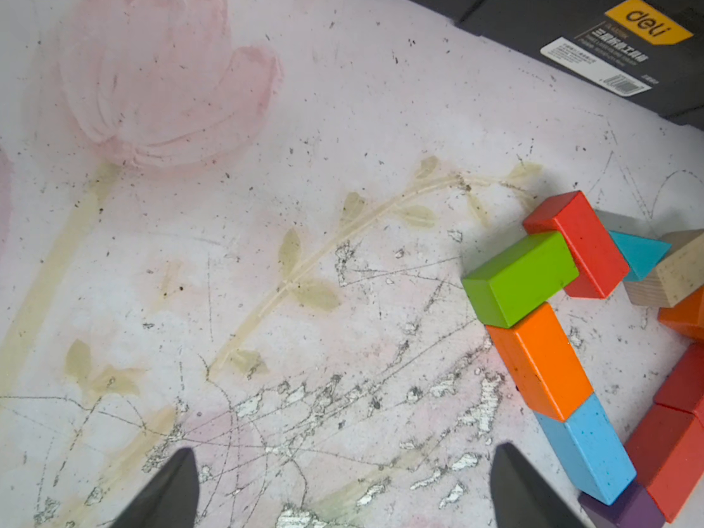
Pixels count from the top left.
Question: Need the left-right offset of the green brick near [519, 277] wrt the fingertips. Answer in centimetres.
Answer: 10 to the right

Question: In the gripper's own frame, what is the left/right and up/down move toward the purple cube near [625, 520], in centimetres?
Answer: 17 to the right / 17 down

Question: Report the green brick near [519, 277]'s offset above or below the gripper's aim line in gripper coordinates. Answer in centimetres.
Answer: 5 down

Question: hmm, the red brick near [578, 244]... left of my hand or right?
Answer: right

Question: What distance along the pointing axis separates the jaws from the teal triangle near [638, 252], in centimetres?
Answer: 18

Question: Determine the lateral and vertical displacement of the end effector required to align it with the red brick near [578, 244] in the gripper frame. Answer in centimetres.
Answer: 14 to the right / 4 down

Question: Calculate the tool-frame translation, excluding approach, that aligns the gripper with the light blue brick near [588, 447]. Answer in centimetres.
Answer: 14 to the right / 13 down

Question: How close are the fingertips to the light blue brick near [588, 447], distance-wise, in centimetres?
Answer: 22

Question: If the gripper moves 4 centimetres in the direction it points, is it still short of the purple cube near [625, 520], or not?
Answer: Yes

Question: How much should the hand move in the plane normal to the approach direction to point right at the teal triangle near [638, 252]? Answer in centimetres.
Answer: 19 to the right / 5 down

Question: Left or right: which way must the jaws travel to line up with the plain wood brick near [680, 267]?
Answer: right

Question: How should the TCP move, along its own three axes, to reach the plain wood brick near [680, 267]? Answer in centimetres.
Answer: 23 to the right / 6 down / 18 forward

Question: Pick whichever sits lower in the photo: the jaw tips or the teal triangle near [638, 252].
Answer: The jaw tips

